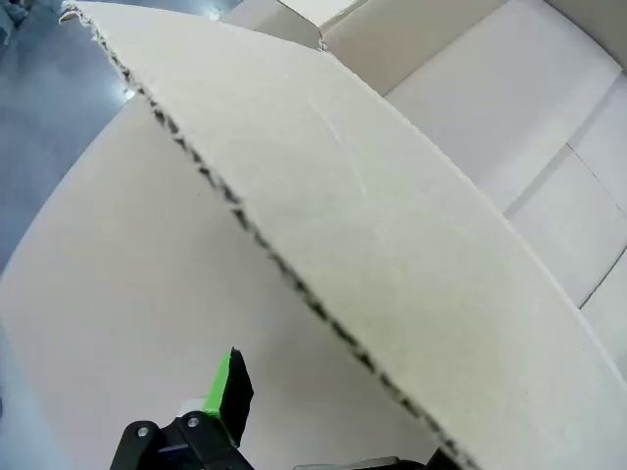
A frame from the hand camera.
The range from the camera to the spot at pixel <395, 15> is eighteen centimetres.
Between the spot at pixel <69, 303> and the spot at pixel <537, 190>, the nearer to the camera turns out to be the spot at pixel <537, 190>.
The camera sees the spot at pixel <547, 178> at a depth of twenty-two centimetres.
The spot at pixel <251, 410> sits twenty-five centimetres from the camera.
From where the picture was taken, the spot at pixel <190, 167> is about twenty-eight centimetres away.
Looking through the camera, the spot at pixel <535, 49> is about twenty-three centimetres away.
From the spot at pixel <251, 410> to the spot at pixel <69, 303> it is twenty-two centimetres.
